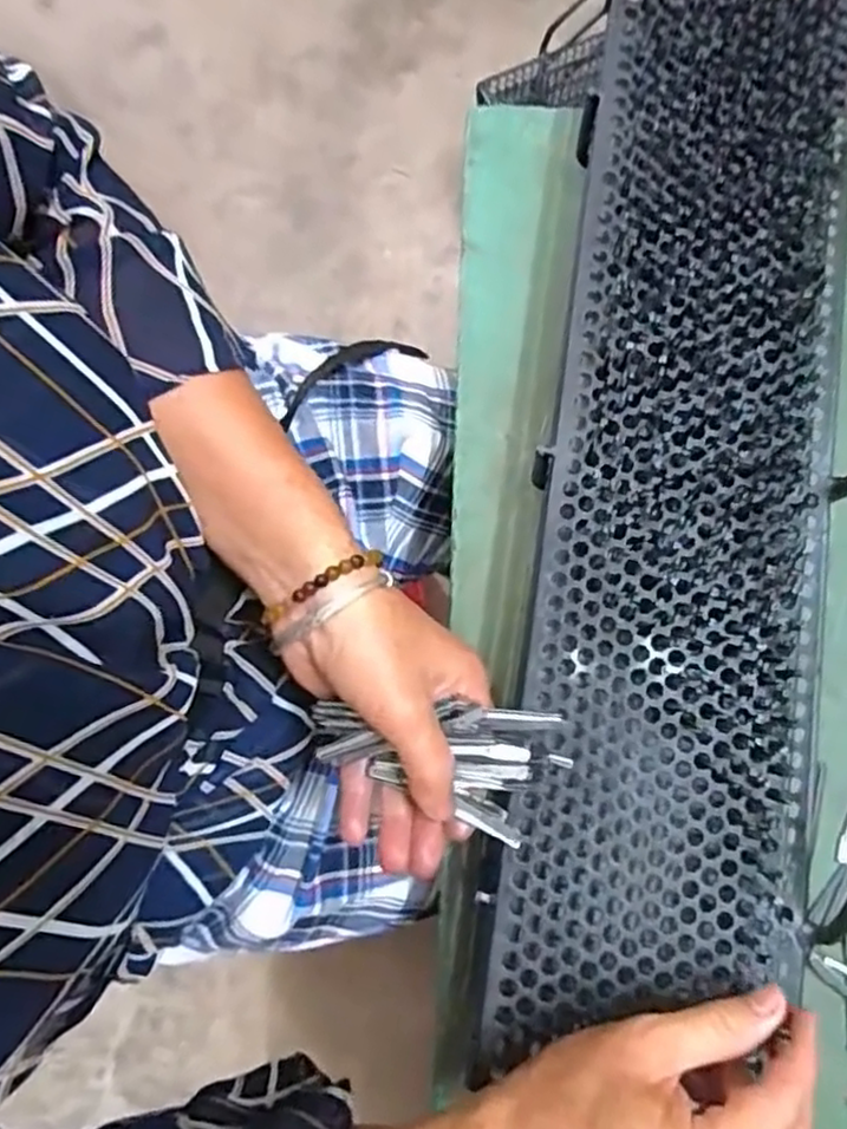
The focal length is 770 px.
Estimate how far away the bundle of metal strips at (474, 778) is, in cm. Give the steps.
Edge pixels: (312, 710), (572, 767)
Actual size ≈ 11.8 cm
Size in pixels = √((572 - 312)² + (767 - 710)²) = 266 px
Distance from the camera = focal length · actual size / size in pixels = 770 · 11.8 / 266 = 34.2 cm
